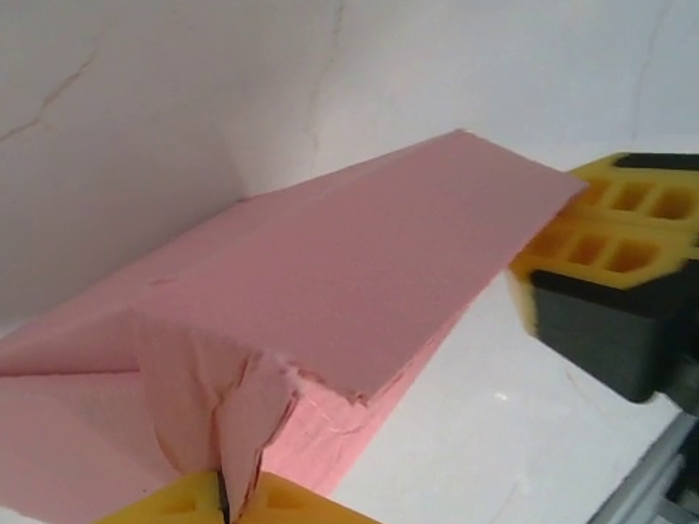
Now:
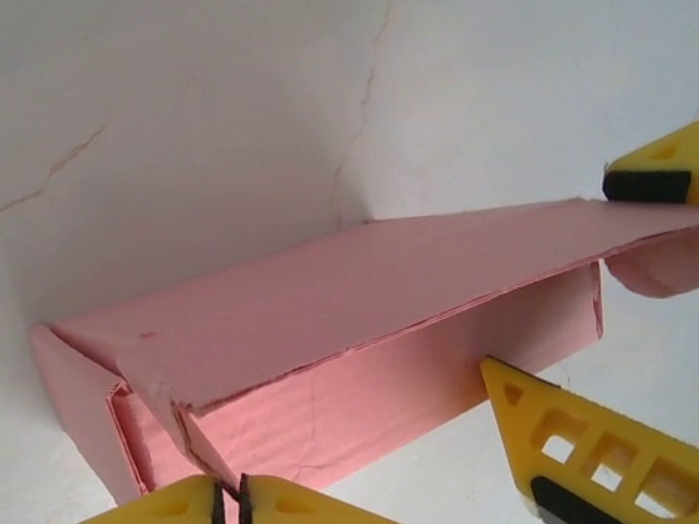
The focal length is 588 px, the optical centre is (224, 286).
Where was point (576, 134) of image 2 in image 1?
[538, 60]
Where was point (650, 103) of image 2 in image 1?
[610, 28]
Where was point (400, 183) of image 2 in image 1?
[372, 109]
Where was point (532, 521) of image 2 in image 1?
[503, 425]
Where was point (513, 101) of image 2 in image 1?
[478, 29]
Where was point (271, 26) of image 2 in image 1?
out of view
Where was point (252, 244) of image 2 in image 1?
[235, 169]
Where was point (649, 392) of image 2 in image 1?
hidden
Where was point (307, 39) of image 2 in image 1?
out of view
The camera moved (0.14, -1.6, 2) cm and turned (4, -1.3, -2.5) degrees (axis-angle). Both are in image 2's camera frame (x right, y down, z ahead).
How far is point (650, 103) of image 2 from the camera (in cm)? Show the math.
Same point in image 1: (610, 28)
Lens distortion: small
With the camera's turn undone = (610, 28) rotated by (-4, 1.3, 2.5) degrees = (629, 89)
Disparity in x = 629 - 650 = -21 px
Pixels from centre = 629 - 224 = 405 px
Depth = (focal length × move right - pixels from centre × move ahead) / disparity = (588 × 0.14 - 405 × 2) / (-21) = (82.32 - 810) / (-21) = -727.68 / (-21) = 34.7 cm
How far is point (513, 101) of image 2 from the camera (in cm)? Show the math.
Same point in image 1: (478, 29)
Lens distortion: small
With the camera's turn undone = (478, 29) rotated by (-4, 1.3, 2.5) degrees = (497, 85)
Disparity in x = 497 - 513 = -16 px
Pixels from centre = 497 - 224 = 273 px
Depth = (focal length × move right - pixels from centre × move ahead) / disparity = (588 × 0.14 - 273 × 2) / (-16) = (82.32 - 546) / (-16) = -463.68 / (-16) = 29.0 cm
